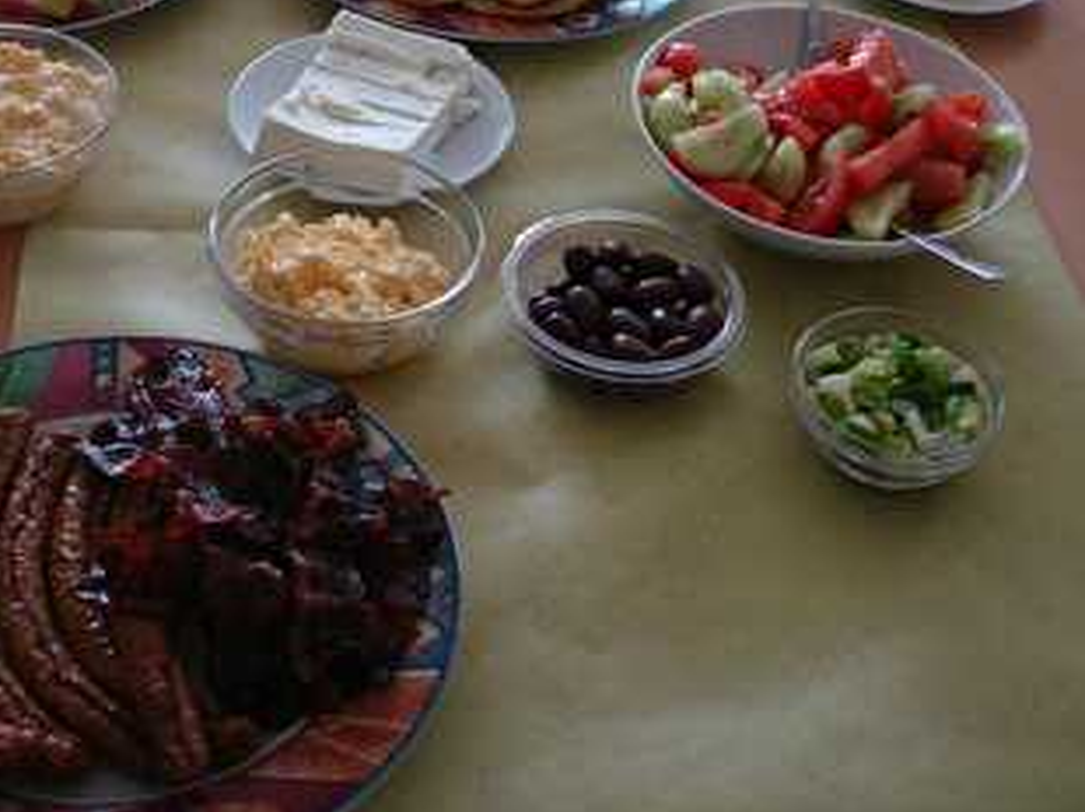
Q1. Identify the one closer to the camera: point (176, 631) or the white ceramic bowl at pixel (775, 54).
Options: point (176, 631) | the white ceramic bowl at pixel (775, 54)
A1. point (176, 631)

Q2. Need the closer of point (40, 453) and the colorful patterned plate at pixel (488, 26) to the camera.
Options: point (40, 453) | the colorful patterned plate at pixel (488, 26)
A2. point (40, 453)

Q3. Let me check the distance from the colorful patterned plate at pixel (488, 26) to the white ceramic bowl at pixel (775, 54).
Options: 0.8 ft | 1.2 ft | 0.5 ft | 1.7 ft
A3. 0.5 ft

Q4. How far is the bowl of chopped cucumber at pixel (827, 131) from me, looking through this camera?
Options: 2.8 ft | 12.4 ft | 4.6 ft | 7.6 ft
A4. 4.6 ft

